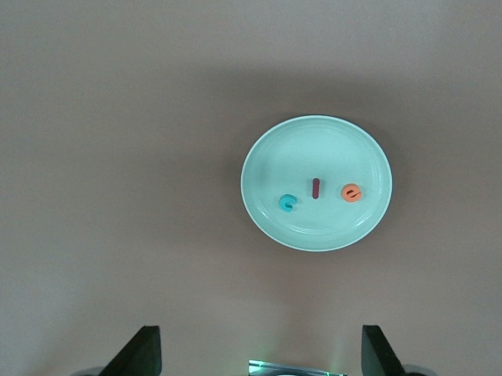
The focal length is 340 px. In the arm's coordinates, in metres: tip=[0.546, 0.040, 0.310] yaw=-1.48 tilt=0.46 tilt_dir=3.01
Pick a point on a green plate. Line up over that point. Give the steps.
Green plate: pixel (308, 148)
Going straight down, the gripper lands at: (300, 130)
Gap right in the image ≈ 0.010 m
Gap up in the image ≈ -0.026 m
Image right, in the arm's axes = (cos(yaw), sin(yaw)) = (cos(-1.48), sin(-1.48)) = (0.091, -0.996)
Image up, in the arm's axes = (-sin(yaw), cos(yaw)) = (0.996, 0.091)
Move = gap right · image right + gap up · image up = 0.010 · (0.091, -0.996) + (-0.026) · (0.996, 0.091) = (-0.025, -0.012) m
New position = tip + move = (0.546, 0.040) + (-0.025, -0.012) = (0.521, 0.028) m
Distance to move = √((-0.025)² + (-0.012)²) = 0.028 m
Lined up already (within 0.02 m)? 0.028 ≥ 0.02, so no
